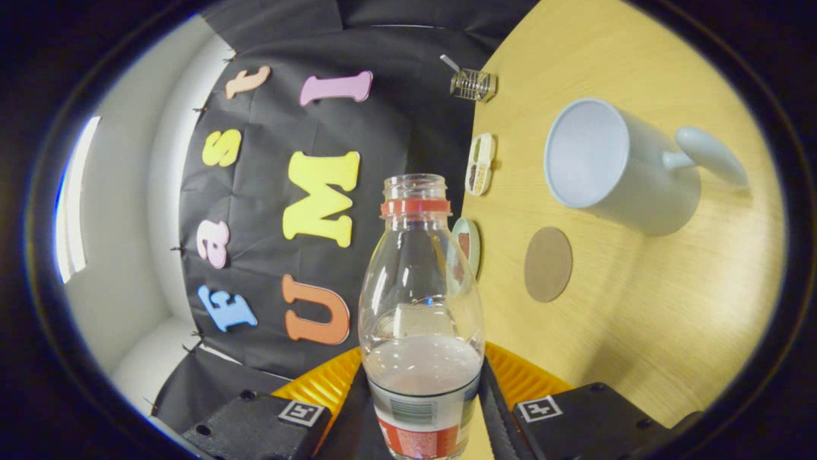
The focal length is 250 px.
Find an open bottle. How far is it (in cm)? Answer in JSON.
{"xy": [422, 322], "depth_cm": 9.7}
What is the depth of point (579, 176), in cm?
10.9
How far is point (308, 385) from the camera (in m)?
0.087
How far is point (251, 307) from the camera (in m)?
0.908
